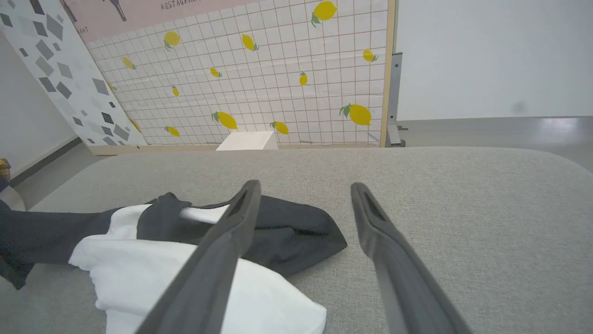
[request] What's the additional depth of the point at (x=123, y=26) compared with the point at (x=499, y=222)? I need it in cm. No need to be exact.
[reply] Approximately 62cm.
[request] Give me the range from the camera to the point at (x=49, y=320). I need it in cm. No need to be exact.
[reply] Approximately 25cm.
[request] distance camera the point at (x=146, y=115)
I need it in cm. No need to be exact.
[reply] Approximately 114cm.
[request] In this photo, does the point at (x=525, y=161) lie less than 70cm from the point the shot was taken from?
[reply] Yes.
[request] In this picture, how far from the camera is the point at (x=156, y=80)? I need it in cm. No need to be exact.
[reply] Approximately 100cm.
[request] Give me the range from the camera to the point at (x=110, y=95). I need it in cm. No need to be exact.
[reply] Approximately 111cm.
